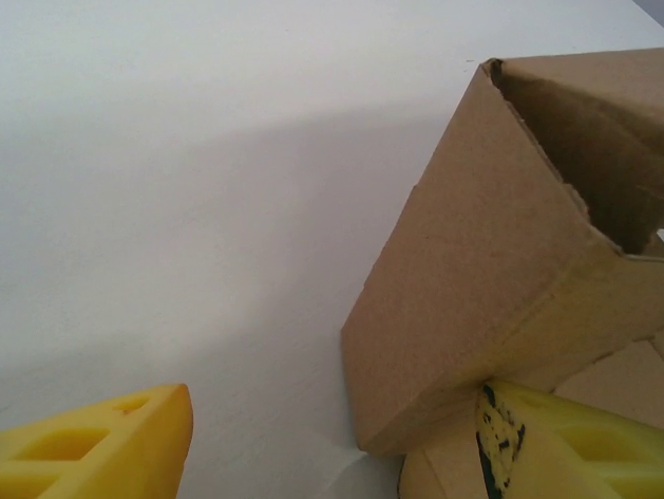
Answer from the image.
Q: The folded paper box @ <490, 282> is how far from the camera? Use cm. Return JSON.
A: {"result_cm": 7.3}
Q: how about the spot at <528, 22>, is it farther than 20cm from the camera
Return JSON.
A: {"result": true}
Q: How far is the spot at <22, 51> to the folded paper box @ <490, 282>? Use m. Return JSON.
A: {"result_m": 0.187}
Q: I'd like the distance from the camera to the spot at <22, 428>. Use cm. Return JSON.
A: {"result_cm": 7.1}
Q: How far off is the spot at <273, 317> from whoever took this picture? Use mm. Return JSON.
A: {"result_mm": 139}
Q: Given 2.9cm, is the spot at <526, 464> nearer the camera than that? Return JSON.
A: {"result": false}
